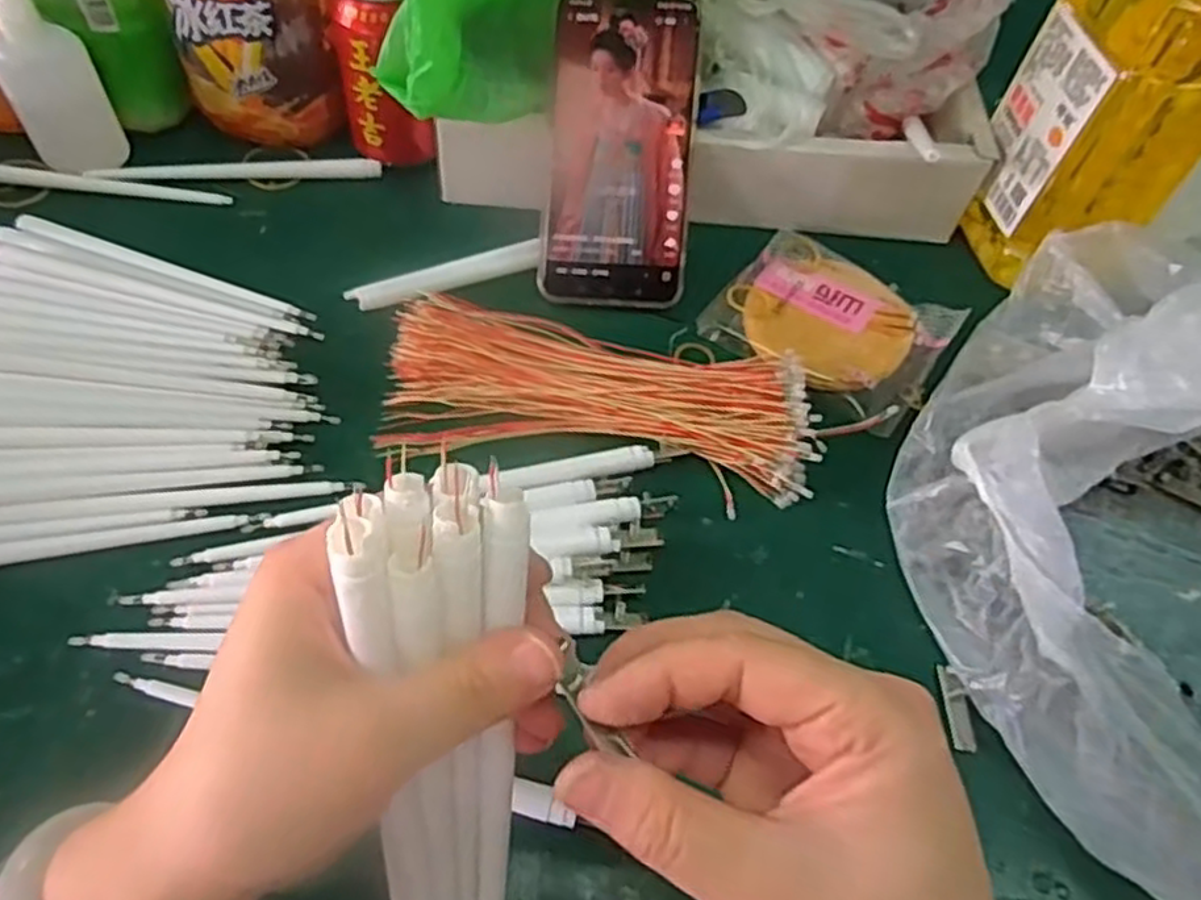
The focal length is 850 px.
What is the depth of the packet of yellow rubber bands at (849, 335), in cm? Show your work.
Edge pixels: (725, 285), (923, 396)
Actual size ≈ 11.9 cm
Apparent size = √((923 - 725)² + (396 - 285)²) = 227 px
Depth = focal length · actual size / apparent size = 850 · 11.9 / 227 = 44.6 cm
